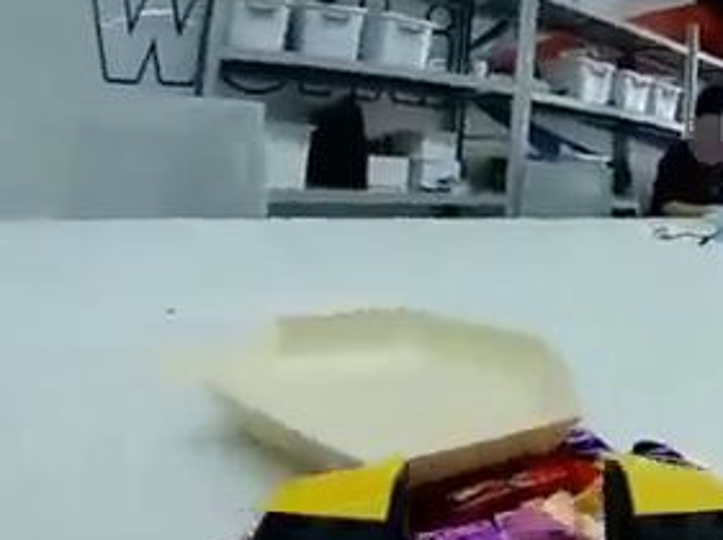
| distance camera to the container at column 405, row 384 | 35cm |
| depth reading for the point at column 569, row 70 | 271cm |
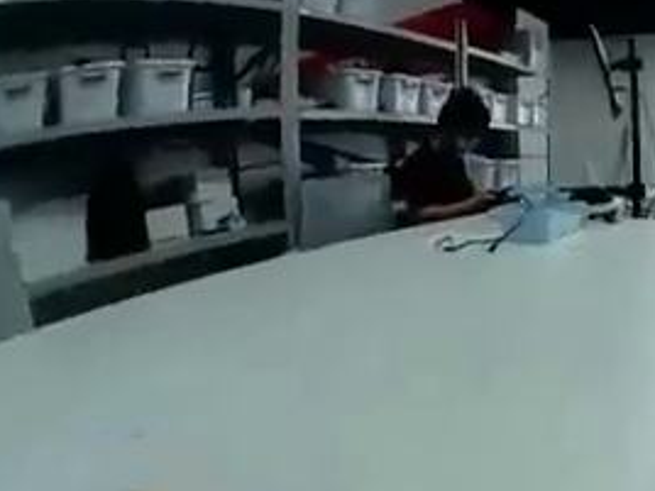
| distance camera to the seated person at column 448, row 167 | 219cm |
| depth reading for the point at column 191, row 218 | 254cm |
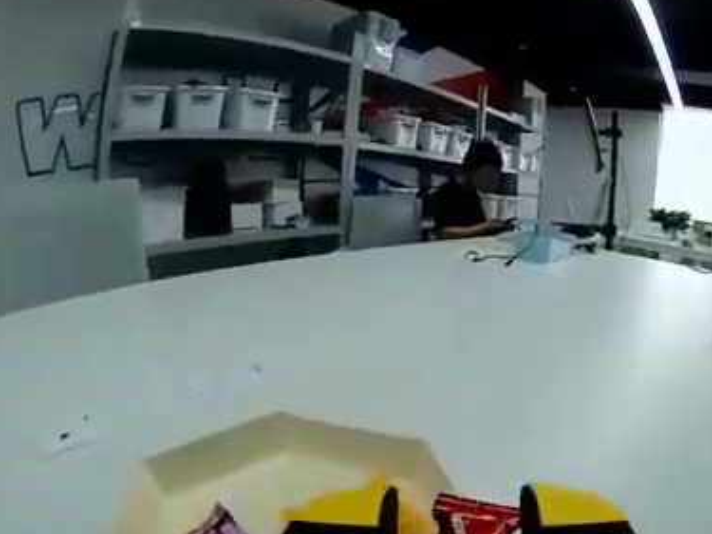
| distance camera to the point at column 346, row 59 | 230cm |
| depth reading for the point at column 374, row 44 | 249cm |
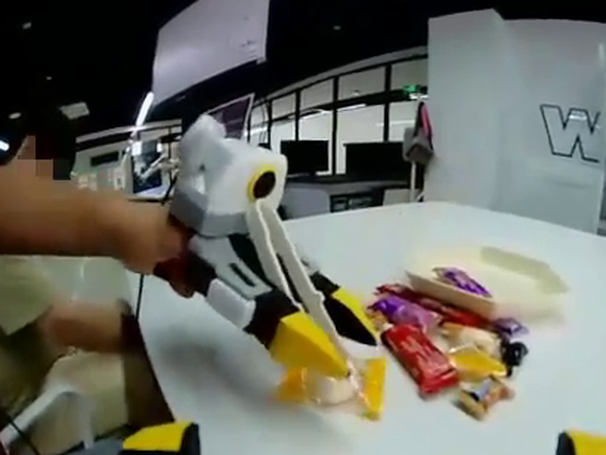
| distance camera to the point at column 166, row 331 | 30cm |
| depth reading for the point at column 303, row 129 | 471cm |
